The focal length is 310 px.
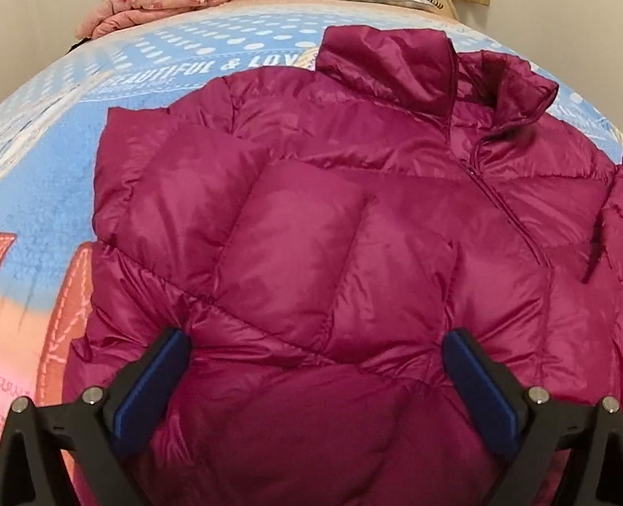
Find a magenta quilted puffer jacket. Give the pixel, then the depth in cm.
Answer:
(372, 252), 10.7 cm

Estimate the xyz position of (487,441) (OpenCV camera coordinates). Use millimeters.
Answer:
(50, 55, 64)

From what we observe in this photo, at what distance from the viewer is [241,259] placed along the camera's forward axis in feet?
0.326

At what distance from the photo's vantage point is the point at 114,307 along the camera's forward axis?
0.095 m

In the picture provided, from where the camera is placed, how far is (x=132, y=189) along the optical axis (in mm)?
108

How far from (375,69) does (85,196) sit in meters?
0.220

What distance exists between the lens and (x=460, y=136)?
18.7 centimetres

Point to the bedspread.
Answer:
(25, 182)

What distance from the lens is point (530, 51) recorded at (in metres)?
1.135

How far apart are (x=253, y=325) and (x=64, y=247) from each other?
0.430 ft

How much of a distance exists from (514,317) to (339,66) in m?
0.205

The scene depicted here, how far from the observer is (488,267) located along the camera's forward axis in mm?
109

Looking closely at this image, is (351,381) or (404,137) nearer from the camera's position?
(351,381)

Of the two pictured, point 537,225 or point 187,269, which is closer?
point 187,269

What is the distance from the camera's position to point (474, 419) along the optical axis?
74 millimetres

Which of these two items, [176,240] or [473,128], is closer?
[176,240]

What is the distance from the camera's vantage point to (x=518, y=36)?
1.094m

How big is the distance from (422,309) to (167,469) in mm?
102

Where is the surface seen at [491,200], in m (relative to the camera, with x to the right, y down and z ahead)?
(0.097, -0.028, 0.143)

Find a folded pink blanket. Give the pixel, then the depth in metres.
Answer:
(159,4), 0.641 metres
